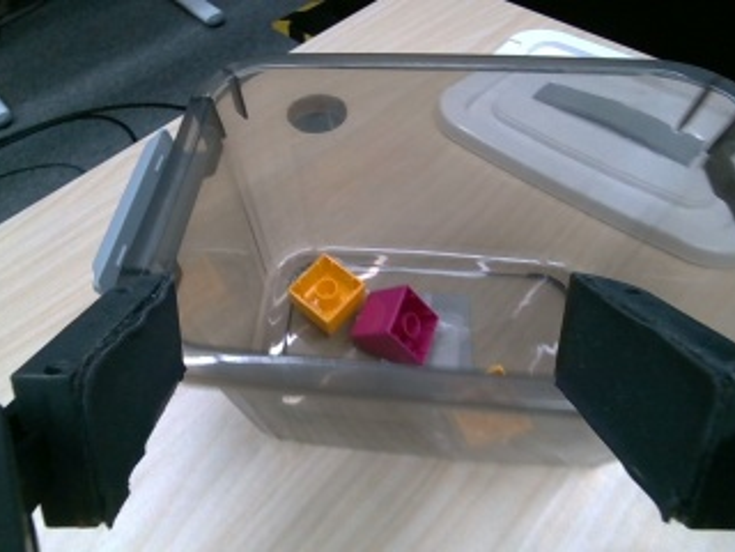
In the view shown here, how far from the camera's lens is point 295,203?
29.2 centimetres

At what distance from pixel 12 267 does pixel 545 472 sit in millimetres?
351

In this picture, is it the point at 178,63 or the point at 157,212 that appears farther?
the point at 178,63

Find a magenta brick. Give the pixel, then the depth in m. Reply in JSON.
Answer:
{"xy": [398, 323], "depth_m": 0.271}

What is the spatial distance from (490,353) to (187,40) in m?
1.678

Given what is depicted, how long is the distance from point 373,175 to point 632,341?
212 mm

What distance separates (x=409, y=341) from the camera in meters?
0.276

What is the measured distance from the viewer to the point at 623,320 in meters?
0.085

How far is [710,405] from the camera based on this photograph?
68 millimetres

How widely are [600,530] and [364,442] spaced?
0.383ft

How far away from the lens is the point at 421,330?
0.935 feet

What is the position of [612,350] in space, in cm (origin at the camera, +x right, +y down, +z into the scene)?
(4.1, 1.3, 8.7)

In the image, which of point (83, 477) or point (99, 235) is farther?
point (99, 235)

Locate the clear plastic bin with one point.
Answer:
[485,173]

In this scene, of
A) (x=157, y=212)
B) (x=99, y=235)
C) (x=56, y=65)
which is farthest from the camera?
(x=56, y=65)

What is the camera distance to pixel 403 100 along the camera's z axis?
0.798 ft

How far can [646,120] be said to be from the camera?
239 mm

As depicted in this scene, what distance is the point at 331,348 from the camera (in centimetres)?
28.7

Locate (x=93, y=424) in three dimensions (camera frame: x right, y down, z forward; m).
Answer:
(-0.036, 0.020, 0.063)

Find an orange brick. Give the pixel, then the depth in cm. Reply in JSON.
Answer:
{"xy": [331, 290], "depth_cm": 28.8}
